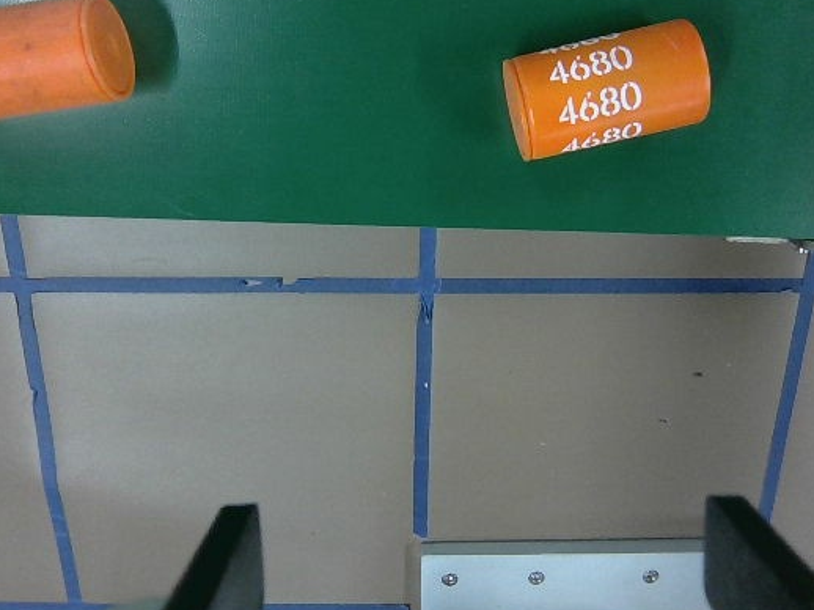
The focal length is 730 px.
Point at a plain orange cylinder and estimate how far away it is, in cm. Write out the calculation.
Position in the image: (52, 55)
Opposite edges: (14, 5), (31, 113)
Span in the image = √((31 - 14)² + (113 - 5)²) = 109 px
Physical span ≈ 4.5 cm
Distance from the camera = focal length × physical span / span in the image = 730 × 4.5 / 109 = 30.1 cm
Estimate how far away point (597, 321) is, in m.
0.456
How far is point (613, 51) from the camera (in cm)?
31.0
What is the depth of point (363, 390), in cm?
46.8
